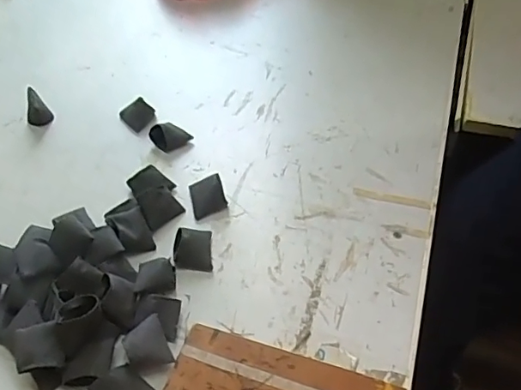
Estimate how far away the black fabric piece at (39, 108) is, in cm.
64.1
